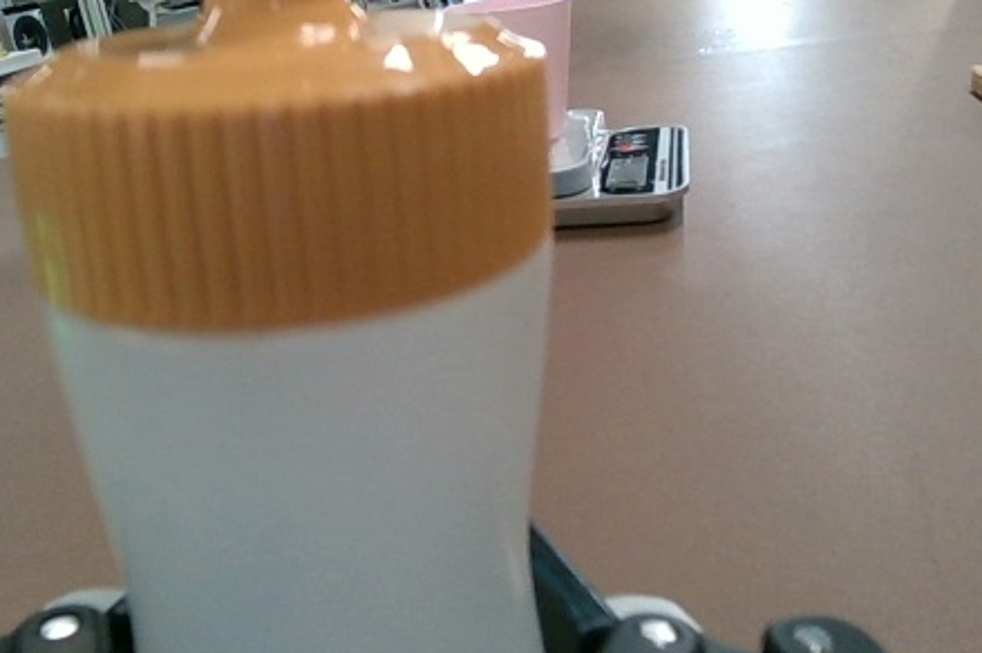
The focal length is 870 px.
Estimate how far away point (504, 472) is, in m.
0.087
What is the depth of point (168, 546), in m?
0.080
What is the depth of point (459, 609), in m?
0.085
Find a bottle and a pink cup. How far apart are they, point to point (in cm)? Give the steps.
Bottle: pixel (285, 202), depth ≈ 6.7 cm
Pink cup: pixel (537, 16), depth ≈ 48.4 cm
Difference in the image plane ≈ 13.3 cm
Depth difference = 48.4 - 6.7 = 41.7 cm
Total distance = sqrt(difference in the image plane^2 + depth difference^2) = sqrt(13.3^2 + 41.7^2) = 43.8 cm
